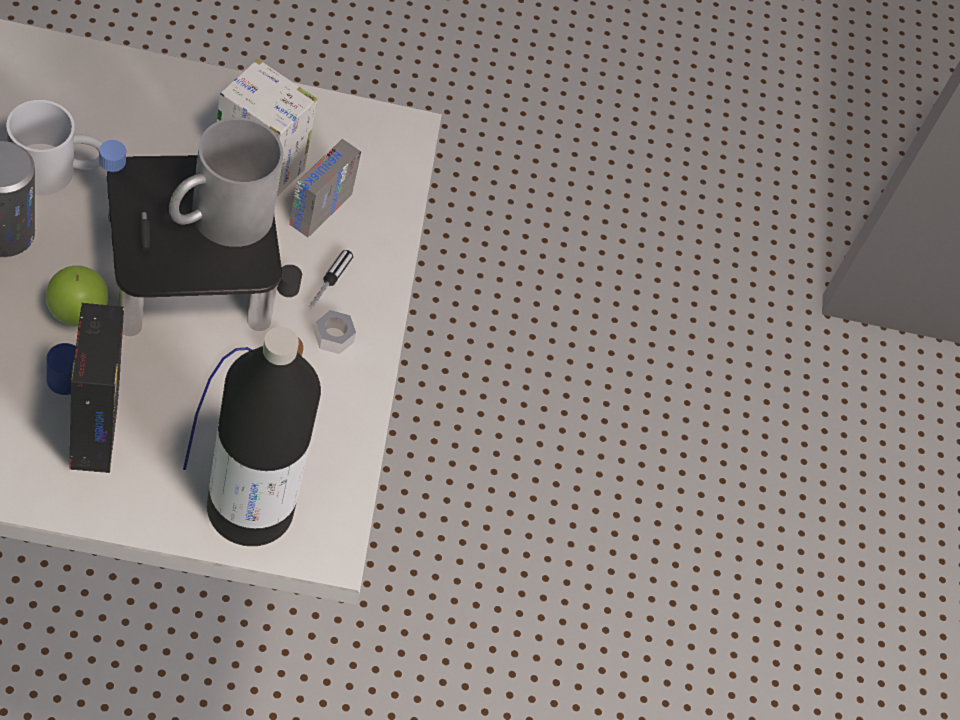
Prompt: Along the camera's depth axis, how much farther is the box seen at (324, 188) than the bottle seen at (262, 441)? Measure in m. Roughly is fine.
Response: 0.3 m

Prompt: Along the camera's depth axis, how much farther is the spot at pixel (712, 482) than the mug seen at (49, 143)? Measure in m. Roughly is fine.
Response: 1.1 m

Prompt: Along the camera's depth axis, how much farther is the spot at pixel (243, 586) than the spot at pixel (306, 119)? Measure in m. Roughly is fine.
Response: 0.9 m

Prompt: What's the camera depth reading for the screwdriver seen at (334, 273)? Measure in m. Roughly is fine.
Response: 2.1 m

